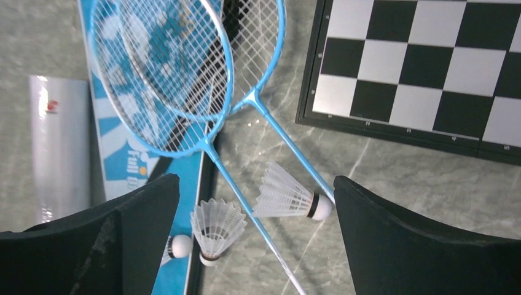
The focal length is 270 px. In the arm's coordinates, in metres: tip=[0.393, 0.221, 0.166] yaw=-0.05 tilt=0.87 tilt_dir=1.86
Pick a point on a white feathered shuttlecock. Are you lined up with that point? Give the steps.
White feathered shuttlecock: pixel (217, 221)
Going straight down, the gripper lands at: (308, 157)
Gap right in the picture: about -0.118 m
Gap up in the picture: about -0.087 m
Picture right, in the arm's axes = (cos(yaw), sin(yaw)) = (cos(-0.05), sin(-0.05)) = (0.999, -0.050)
Picture up, in the arm's axes = (-sin(yaw), cos(yaw)) = (0.050, 0.999)
Move = gap right * picture right + gap up * picture up = -0.118 * (0.999, -0.050) + (-0.087) * (0.050, 0.999) = (-0.122, -0.081) m
Goal = tip + move = (0.393, 0.221) + (-0.122, -0.081) = (0.271, 0.140) m
Distance to move = sqrt((-0.122)^2 + (-0.081)^2) = 0.146 m
Lined up (within 0.02 m)? 0.146 >= 0.02, so no
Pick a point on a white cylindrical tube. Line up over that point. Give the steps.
White cylindrical tube: pixel (60, 98)
Going straight down, the gripper lands at: (308, 157)
Gap right in the picture: about -0.316 m
Gap up in the picture: about 0.070 m
Picture right, in the arm's axes = (cos(yaw), sin(yaw)) = (cos(-0.05), sin(-0.05)) = (0.999, -0.050)
Picture up, in the arm's axes = (-sin(yaw), cos(yaw)) = (0.050, 0.999)
Move = gap right * picture right + gap up * picture up = -0.316 * (0.999, -0.050) + 0.070 * (0.050, 0.999) = (-0.312, 0.086) m
Goal = tip + move = (0.393, 0.221) + (-0.312, 0.086) = (0.081, 0.307) m
Distance to move = sqrt((-0.312)^2 + 0.086^2) = 0.324 m
Lined up before the move (within 0.02 m)? 0.324 >= 0.02, so no
